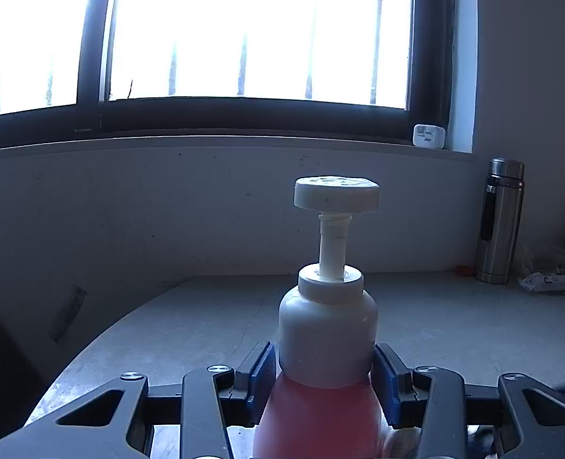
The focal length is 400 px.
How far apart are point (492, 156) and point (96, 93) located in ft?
3.319

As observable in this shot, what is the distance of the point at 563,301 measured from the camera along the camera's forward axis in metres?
0.721

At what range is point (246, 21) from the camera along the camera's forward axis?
0.989 meters

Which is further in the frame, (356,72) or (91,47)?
(356,72)

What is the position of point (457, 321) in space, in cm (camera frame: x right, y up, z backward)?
(29.8, -15.6, -64.4)

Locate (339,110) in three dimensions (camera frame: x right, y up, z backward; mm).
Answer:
(146, 318, -1049)

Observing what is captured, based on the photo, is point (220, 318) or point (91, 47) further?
point (91, 47)

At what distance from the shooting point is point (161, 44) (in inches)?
38.41

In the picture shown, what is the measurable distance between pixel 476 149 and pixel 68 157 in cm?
93.4

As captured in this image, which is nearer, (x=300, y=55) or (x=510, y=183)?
(x=510, y=183)

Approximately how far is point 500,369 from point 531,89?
0.795 meters

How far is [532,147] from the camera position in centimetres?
93.0

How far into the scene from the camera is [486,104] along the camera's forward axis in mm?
890

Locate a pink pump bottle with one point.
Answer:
(326, 410)

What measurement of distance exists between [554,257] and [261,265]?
2.545 feet

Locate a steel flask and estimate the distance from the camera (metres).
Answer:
[499,222], 0.865 metres

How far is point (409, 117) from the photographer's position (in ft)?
3.488

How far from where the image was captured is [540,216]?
38.31 inches

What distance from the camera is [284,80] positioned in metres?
1.039
